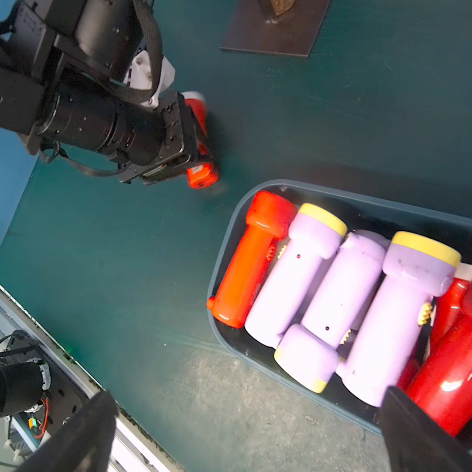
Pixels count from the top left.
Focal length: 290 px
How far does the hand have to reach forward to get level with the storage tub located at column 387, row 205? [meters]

Roughly 0.173m

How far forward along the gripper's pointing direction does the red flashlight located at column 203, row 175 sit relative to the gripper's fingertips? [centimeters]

Roughly 31.2cm

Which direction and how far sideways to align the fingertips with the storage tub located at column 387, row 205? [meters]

0.123m right

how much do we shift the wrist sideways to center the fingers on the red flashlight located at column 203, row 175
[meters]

0.046m left

